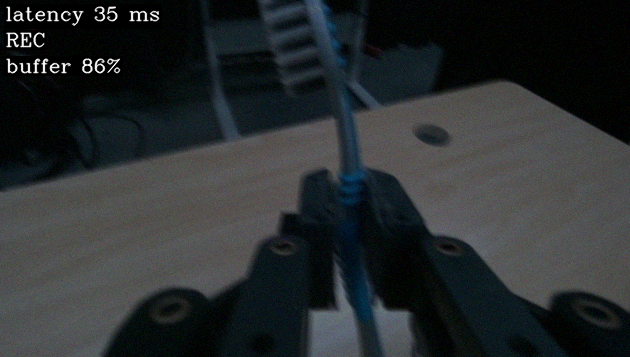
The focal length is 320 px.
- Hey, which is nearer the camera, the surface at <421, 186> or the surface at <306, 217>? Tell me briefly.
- Going with the surface at <306, 217>.
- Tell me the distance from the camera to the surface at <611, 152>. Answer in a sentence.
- The depth is 44.1 cm.
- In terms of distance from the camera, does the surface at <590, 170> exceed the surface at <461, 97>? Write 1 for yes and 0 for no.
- 0
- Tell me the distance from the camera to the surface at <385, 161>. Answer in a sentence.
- The depth is 39.6 cm.
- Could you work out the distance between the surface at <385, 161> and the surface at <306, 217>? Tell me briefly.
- ~32.9 cm
